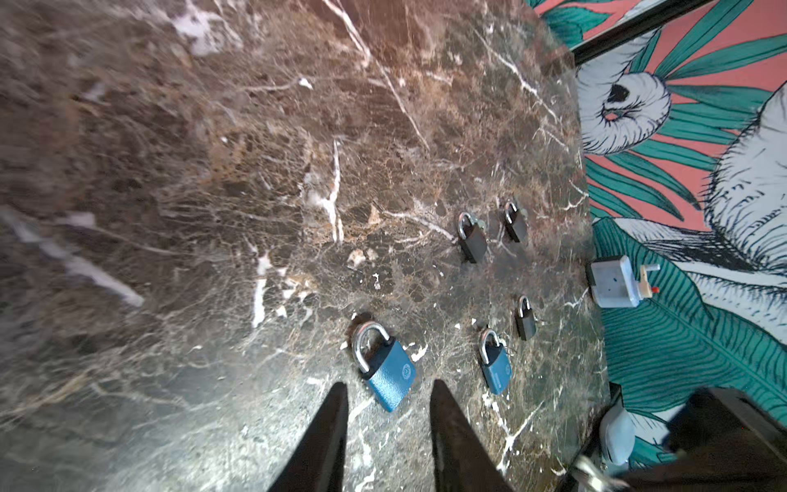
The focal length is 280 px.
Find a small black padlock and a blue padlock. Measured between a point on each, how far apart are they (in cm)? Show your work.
Small black padlock: pixel (471, 236), depth ~ 29.0 cm
Blue padlock: pixel (389, 371), depth ~ 20.4 cm
Gap in the image plane ~ 12.8 cm
Depth gap = 29.0 - 20.4 = 8.6 cm
Total distance = sqrt(gap in the image plane**2 + depth gap**2) = sqrt(12.8**2 + 8.6**2) = 15.4 cm
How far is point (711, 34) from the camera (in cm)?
50.9
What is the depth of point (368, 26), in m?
0.236
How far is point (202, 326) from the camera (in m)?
0.146
